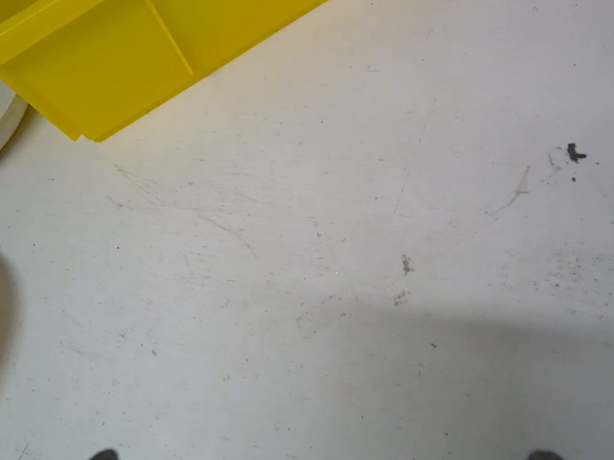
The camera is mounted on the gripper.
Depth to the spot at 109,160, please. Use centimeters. 32.2
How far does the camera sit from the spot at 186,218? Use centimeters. 27.7
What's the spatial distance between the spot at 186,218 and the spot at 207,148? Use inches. 2.1
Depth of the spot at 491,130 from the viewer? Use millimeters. 246
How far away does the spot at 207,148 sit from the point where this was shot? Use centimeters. 30.0
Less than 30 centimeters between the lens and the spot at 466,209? yes
